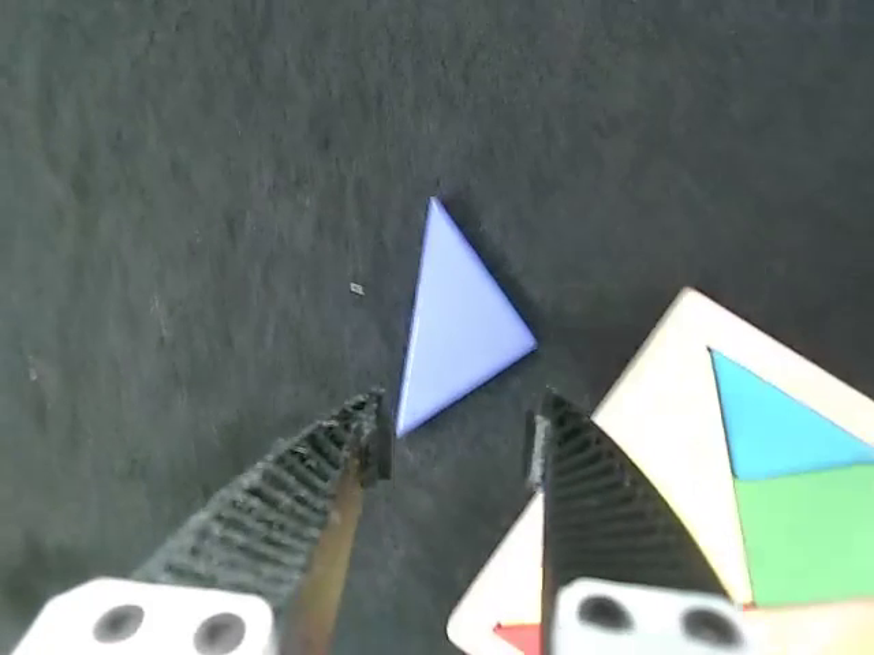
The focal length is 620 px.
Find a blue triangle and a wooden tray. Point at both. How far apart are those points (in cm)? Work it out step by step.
Blue triangle: pixel (458, 321), depth ~ 18.6 cm
Wooden tray: pixel (657, 396), depth ~ 17.5 cm
Gap in the image plane ~ 5.9 cm
Depth gap = 18.6 - 17.5 = 1.1 cm
Total distance = sqrt(gap in the image plane**2 + depth gap**2) = sqrt(5.9**2 + 1.1**2) = 6.0 cm
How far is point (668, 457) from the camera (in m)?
0.18
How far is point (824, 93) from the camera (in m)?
0.16
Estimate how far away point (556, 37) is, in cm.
17.3
